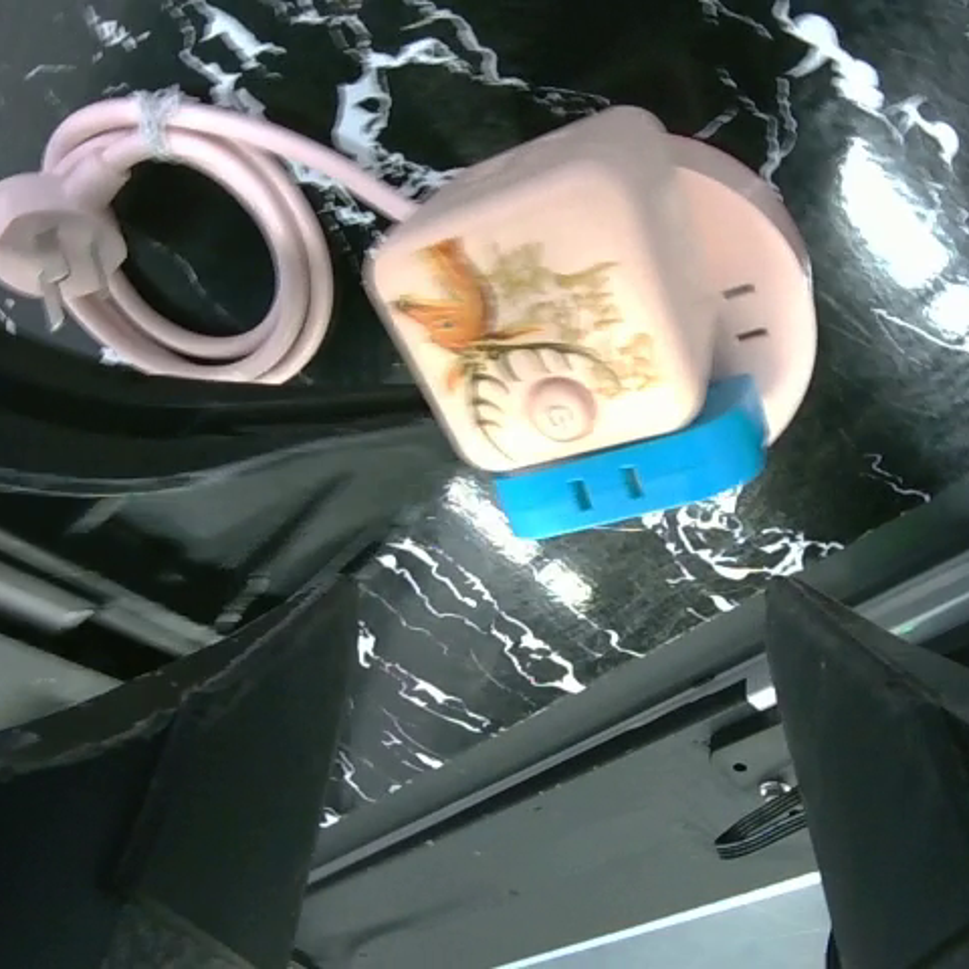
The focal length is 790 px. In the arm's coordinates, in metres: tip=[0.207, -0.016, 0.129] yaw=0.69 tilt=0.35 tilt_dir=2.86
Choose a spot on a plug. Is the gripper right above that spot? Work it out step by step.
Plug: at (51, 247)
Spot straight below the gripper: (594, 487)
Offset right in the picture: about -0.170 m
Offset up in the picture: about 0.034 m
Picture right, in the arm's axes = (cos(yaw), sin(yaw)) = (cos(0.69), sin(0.69)) = (0.771, 0.637)
Picture up, in the arm's axes = (-sin(yaw), cos(yaw)) = (-0.637, 0.771)
Move = offset right * picture right + offset up * picture up = -0.170 * (0.771, 0.637) + 0.034 * (-0.637, 0.771) = (-0.153, -0.082) m
New position = tip + move = (0.207, -0.016) + (-0.153, -0.082) = (0.054, -0.098) m
Distance to move = sqrt((-0.153)^2 + (-0.082)^2) = 0.174 m
Lined up (within 0.02 m)? 0.174 >= 0.02, so no
